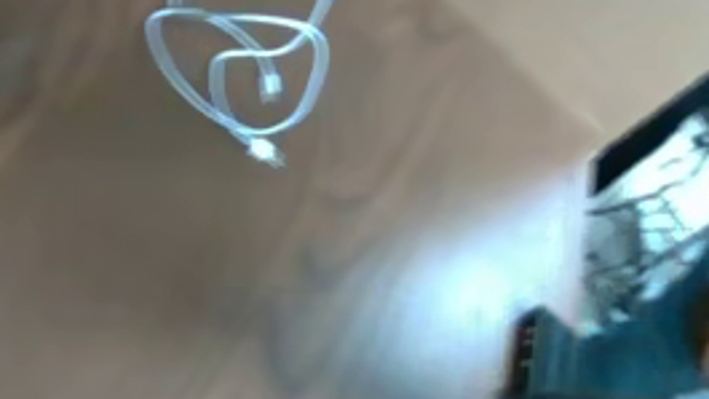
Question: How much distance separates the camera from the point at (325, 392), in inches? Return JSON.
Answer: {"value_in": 21.7}

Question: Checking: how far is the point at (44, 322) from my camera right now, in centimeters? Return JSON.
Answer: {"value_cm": 44.7}

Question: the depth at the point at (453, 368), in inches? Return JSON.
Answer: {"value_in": 25.4}

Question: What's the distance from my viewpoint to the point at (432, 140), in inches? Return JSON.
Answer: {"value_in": 31.5}

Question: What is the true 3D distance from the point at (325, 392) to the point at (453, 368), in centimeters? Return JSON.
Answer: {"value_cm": 13.1}

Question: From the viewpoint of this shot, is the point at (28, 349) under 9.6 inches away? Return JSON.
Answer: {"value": false}

